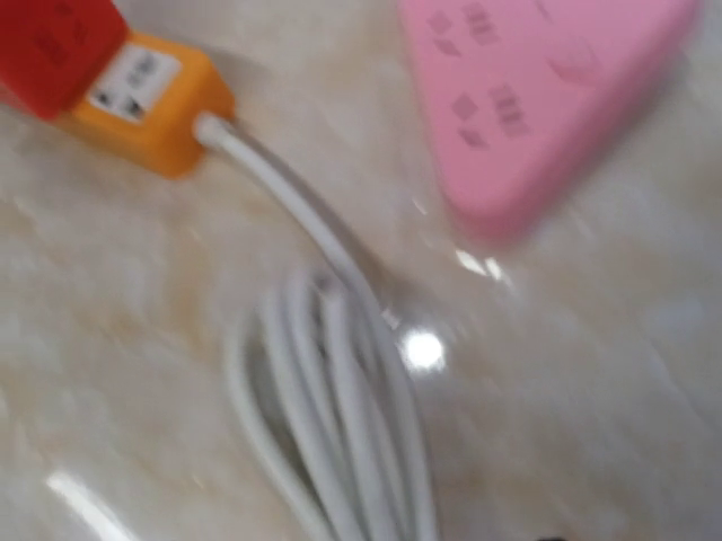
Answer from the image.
Compute the depth of the surface at (x=115, y=363) in camera coordinates.
(A) 0.37 metres (B) 0.22 metres
(B) 0.22 metres
Can you tell how far the surface at (x=109, y=179) is from the camera?
(A) 0.18 metres (B) 0.25 metres (C) 0.09 metres (D) 0.12 metres
(B) 0.25 metres
What's the additional depth of the surface at (x=302, y=138) compared with the surface at (x=243, y=462)?
(A) 0.07 metres (B) 0.04 metres
(B) 0.04 metres
does the surface at (x=642, y=444) exceed 0.075 metres in distance from the camera
(A) Yes (B) No
(A) Yes
Which has the lower depth value, the surface at (x=533, y=513) or the surface at (x=95, y=389)?
(A) the surface at (x=95, y=389) (B) the surface at (x=533, y=513)
(B) the surface at (x=533, y=513)
